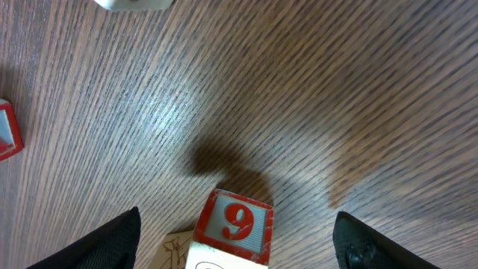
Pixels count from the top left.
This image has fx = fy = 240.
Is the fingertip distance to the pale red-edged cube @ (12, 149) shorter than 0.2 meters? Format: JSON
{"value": true}
